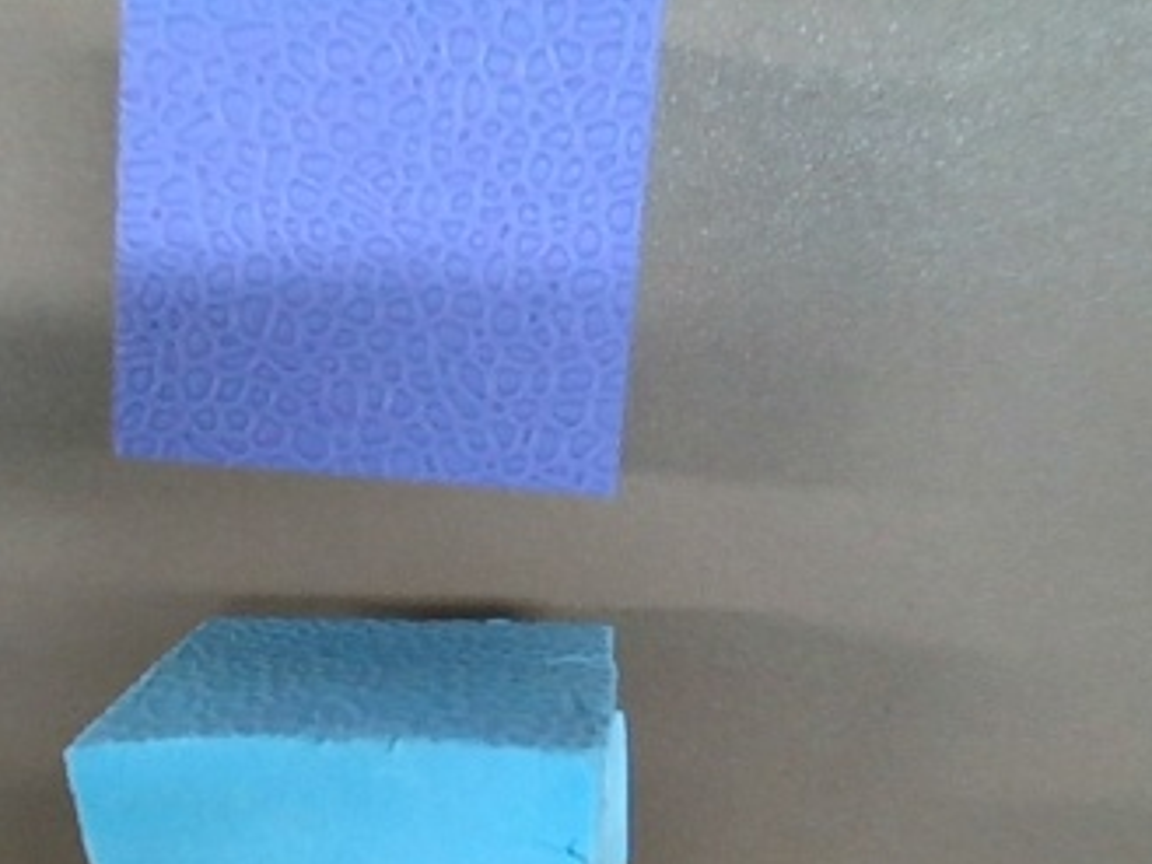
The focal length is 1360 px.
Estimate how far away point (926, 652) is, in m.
0.210
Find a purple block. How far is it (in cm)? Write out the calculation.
Pixel: (390, 204)
Opposite edges: (117, 195), (641, 227)
Span in the image = √((641 - 117)² + (227 - 195)²) = 525 px
Real span ≈ 5.8 cm
Distance = focal length · real span / span in the image = 1360 · 5.8 / 525 = 15.0 cm
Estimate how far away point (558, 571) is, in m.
0.213
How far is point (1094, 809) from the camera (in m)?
0.213
